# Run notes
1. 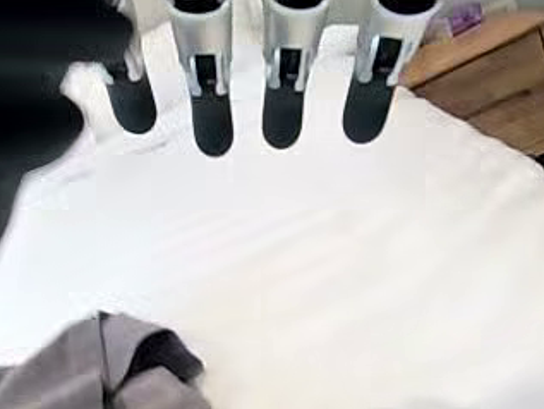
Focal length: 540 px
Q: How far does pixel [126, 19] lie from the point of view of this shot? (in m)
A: 0.071 m.
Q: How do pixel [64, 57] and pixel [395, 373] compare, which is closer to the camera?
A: Pixel [64, 57].
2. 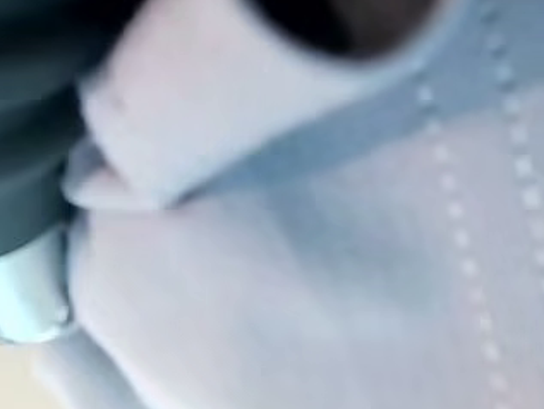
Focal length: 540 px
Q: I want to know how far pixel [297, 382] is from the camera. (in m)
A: 0.094 m.
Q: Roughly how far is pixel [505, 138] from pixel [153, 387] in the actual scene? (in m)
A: 0.076 m.
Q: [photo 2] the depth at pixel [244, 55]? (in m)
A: 0.054 m.
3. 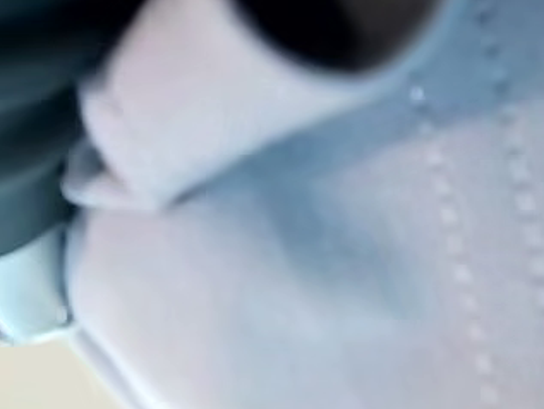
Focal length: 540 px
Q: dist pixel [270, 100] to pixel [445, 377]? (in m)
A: 0.050 m.
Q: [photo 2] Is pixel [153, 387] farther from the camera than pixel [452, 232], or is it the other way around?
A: Pixel [153, 387].
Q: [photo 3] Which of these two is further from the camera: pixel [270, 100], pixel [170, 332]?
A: Pixel [170, 332].
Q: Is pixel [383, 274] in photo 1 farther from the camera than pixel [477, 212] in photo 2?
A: Yes.
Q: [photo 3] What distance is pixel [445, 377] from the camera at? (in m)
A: 0.082 m.
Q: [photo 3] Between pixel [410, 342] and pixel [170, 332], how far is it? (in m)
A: 0.038 m.
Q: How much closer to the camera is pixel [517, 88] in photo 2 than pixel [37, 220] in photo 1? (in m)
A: 0.852 m.
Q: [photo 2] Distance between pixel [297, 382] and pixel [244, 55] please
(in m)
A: 0.061 m.
